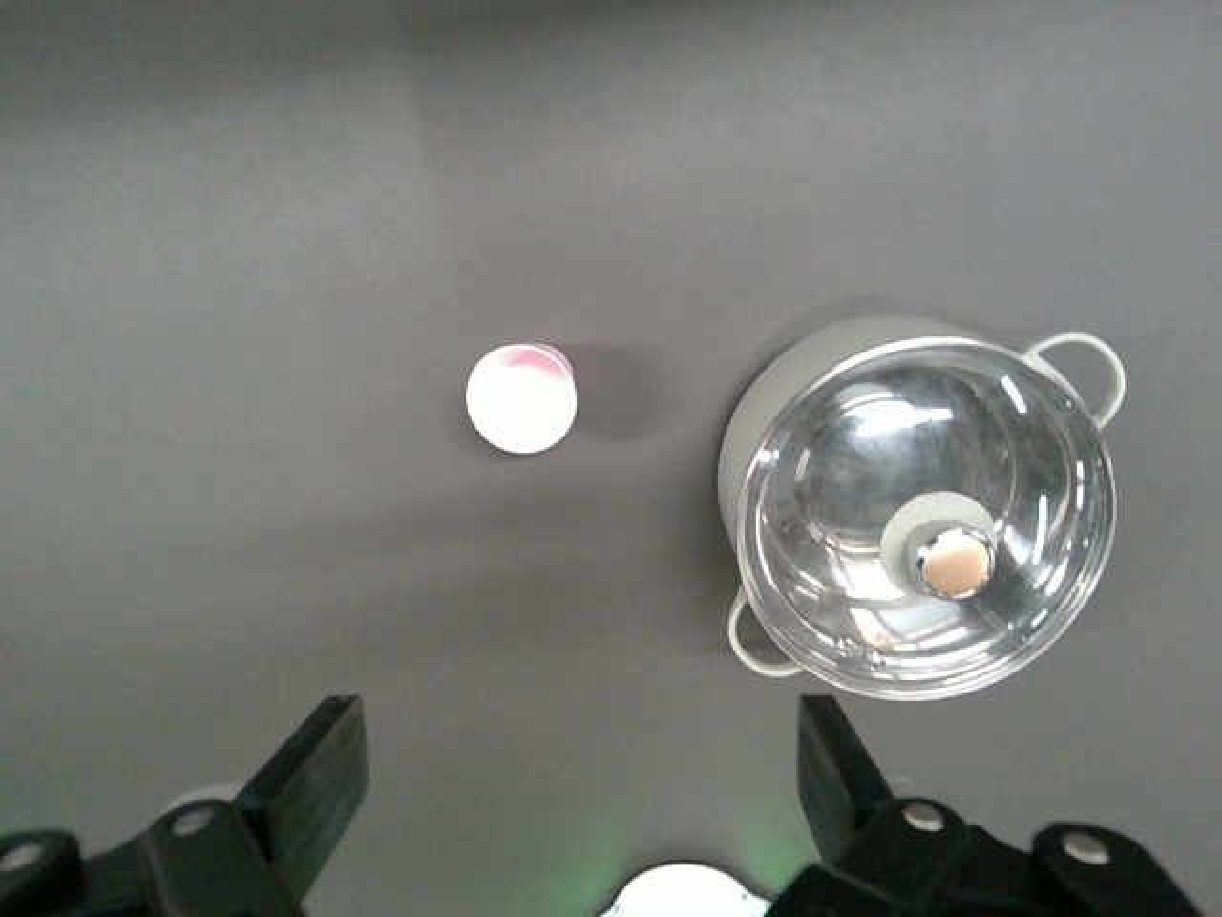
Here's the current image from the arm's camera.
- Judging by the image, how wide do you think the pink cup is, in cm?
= 7.9
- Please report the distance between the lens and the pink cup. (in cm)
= 51.8
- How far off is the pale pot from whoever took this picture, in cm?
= 46.9
